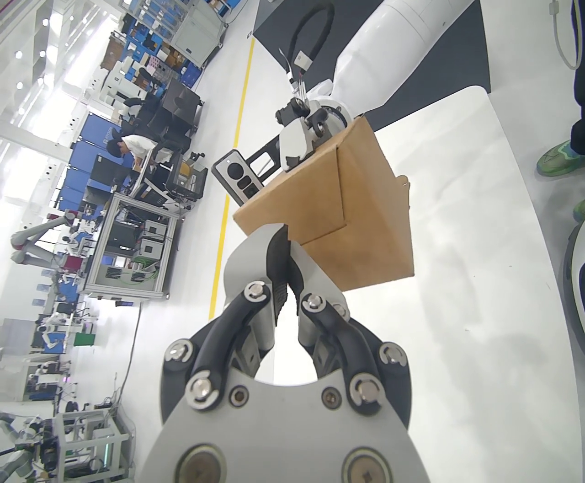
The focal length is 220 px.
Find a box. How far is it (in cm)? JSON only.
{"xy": [342, 203], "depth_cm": 12.0}
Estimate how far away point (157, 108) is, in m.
3.638
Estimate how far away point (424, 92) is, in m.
1.014
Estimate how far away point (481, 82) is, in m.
0.928
